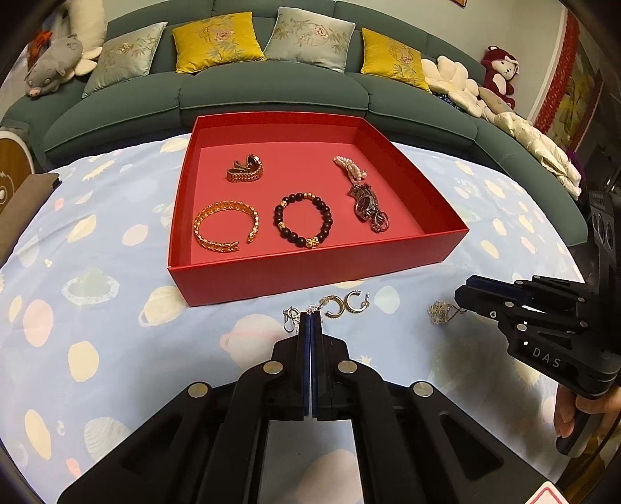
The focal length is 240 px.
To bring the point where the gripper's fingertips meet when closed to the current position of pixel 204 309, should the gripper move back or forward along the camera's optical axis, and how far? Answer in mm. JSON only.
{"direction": "forward", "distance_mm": 28}

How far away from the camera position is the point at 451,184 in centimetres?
34.3

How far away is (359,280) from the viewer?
0.195m

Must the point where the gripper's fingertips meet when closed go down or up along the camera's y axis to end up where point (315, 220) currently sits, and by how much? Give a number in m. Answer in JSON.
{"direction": "up", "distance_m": 0.074}

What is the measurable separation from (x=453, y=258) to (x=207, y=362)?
0.834ft

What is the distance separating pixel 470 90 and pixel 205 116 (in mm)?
1872

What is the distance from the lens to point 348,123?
12.43 inches

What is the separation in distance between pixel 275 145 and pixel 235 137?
58 mm

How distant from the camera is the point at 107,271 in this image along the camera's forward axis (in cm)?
15.5

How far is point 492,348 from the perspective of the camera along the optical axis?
172 millimetres

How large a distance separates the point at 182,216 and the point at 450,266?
25.6 cm

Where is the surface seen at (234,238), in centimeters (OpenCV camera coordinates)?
(-6.6, -1.9, 19.8)

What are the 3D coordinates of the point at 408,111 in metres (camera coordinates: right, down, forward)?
(0.404, -0.626, 0.807)

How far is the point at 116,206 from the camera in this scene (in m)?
0.197

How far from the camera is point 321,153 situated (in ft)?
1.021

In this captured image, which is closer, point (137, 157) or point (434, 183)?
point (137, 157)

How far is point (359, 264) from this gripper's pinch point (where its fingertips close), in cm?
6.5

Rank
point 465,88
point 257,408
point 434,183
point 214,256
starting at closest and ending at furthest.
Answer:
point 257,408
point 214,256
point 434,183
point 465,88

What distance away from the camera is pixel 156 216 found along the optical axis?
20.0 centimetres

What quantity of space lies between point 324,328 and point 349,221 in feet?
0.380

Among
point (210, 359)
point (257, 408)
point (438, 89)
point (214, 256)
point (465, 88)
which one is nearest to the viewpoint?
point (257, 408)

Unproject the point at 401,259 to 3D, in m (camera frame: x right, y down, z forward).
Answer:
(0.074, -0.001, 0.190)

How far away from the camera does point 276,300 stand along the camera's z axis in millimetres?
173

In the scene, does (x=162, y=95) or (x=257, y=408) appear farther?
(x=162, y=95)

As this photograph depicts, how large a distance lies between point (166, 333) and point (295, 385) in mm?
117

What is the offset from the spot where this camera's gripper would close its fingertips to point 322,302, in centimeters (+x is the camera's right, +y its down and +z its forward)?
(0.8, -0.3, 4.7)

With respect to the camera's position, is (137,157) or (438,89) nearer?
(137,157)
